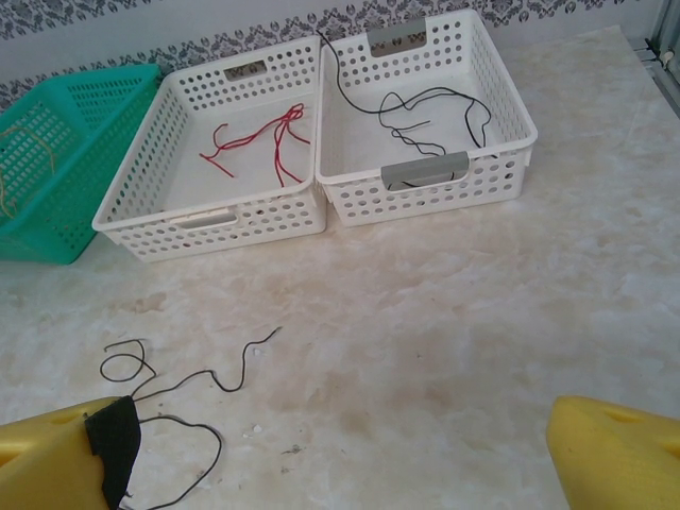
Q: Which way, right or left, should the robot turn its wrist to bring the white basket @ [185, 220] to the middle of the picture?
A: left
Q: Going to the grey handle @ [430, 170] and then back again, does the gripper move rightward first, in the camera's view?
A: yes
